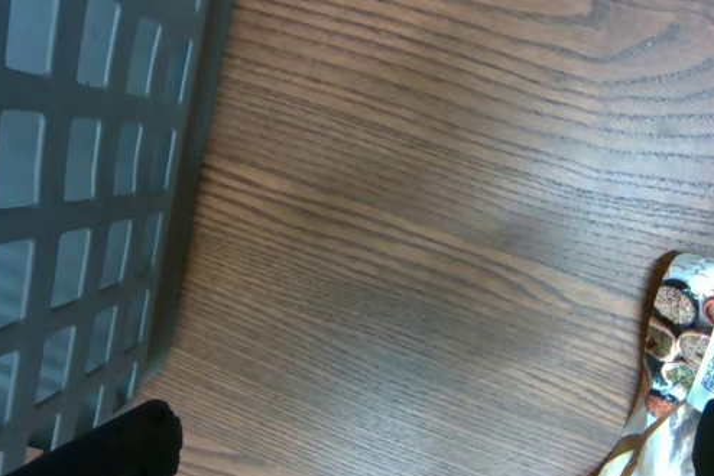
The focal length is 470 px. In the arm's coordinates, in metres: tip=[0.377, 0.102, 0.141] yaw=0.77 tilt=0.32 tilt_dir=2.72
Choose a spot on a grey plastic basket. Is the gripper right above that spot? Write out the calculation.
Grey plastic basket: at (88, 71)
Where the gripper would land: (461, 284)
Gap right in the picture ~ -0.113 m
Gap up in the picture ~ 0.083 m
Picture right, in the arm's axes = (cos(yaw), sin(yaw)) = (cos(0.77), sin(0.77)) = (0.718, 0.696)
Picture up, in the arm's axes = (-sin(yaw), cos(yaw)) = (-0.696, 0.718)
Move = gap right * picture right + gap up * picture up = -0.113 * (0.718, 0.696) + 0.083 * (-0.696, 0.718) = (-0.139, -0.019) m
Goal = tip + move = (0.377, 0.102) + (-0.139, -0.019) = (0.238, 0.083) m
Distance to move = sqrt((-0.139)**2 + (-0.019)**2) = 0.140 m
Lined up (within 0.02 m)? 0.140 >= 0.02, so no
